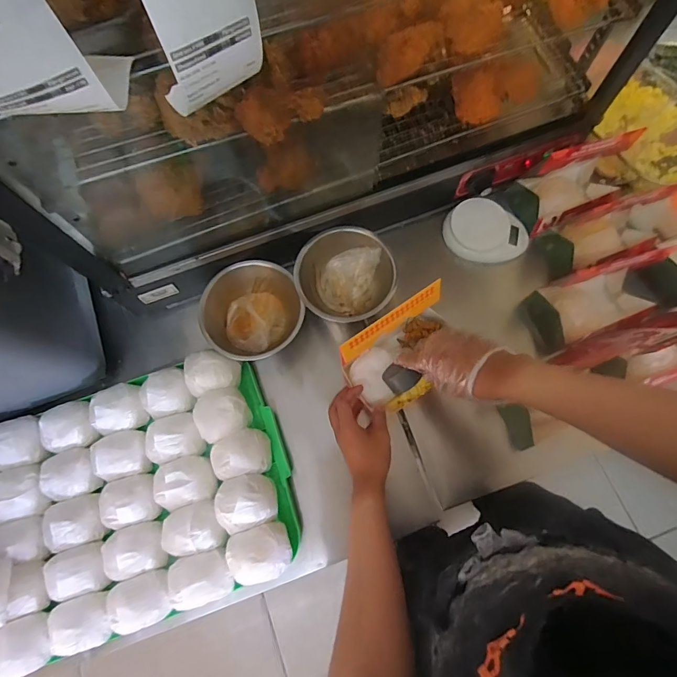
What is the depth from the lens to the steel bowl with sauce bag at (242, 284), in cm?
69.9
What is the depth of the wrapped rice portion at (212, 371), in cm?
65.5
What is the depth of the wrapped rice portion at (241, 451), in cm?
62.7
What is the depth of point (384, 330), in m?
0.57
